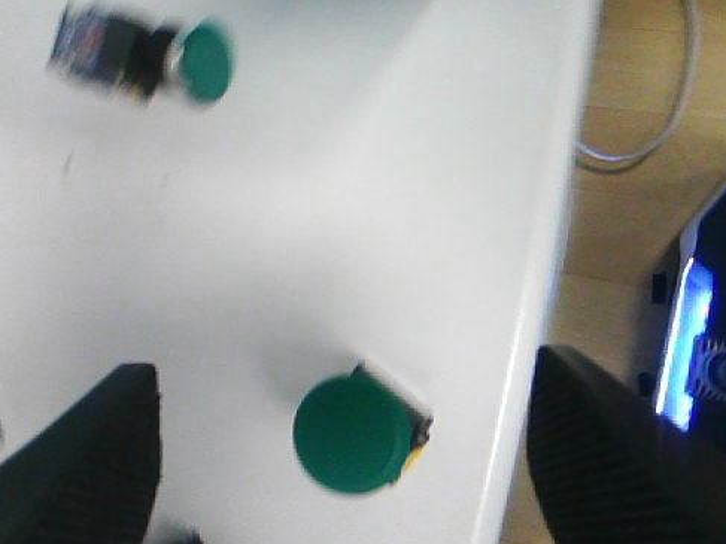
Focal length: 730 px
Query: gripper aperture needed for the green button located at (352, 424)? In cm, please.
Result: 3.8 centimeters
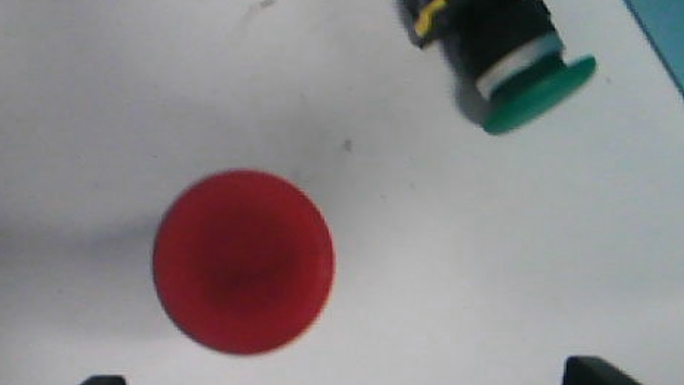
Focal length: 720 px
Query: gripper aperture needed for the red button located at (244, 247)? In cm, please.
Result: 3.9 centimeters
